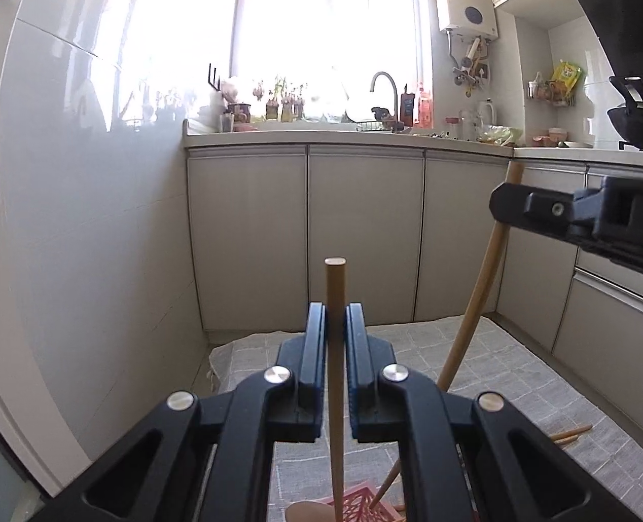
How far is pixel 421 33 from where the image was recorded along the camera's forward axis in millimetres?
1373

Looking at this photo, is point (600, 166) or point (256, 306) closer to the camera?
point (600, 166)

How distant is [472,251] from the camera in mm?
1088

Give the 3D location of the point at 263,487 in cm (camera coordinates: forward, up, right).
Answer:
(4.7, -4.2, -1.1)

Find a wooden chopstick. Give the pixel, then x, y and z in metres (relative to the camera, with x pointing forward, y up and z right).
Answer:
[335, 372], at (0.111, -0.041, 0.005)

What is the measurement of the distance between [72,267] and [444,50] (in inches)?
72.04

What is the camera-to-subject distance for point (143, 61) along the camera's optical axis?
0.528 metres

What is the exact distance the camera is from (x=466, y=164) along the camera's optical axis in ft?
3.254

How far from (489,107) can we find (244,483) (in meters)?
1.762

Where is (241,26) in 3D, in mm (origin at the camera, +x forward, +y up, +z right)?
(1305, 1235, -445)

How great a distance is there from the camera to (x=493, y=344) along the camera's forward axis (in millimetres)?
570

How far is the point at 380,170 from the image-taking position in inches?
38.17

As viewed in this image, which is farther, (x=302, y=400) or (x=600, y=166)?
(x=600, y=166)

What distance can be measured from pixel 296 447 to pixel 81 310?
388mm

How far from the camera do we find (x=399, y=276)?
3.543 ft

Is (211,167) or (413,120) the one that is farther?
(413,120)

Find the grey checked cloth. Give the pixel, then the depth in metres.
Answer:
[511, 372], 0.474 metres

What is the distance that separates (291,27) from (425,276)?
1431 mm

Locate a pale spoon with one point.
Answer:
(311, 517)

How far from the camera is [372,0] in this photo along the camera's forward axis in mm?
1333
